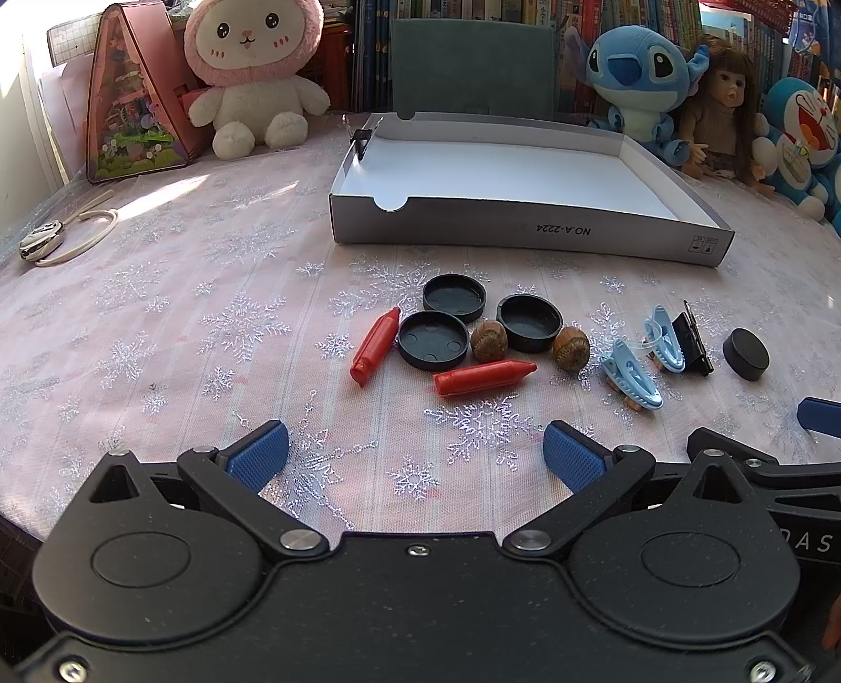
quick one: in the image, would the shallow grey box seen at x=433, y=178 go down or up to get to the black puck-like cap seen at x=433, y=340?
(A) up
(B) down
B
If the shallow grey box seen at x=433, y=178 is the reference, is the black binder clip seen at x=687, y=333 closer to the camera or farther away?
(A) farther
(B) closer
B
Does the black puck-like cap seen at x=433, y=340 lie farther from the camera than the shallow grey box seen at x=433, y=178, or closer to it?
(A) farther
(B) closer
B
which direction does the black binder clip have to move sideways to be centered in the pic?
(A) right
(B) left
B
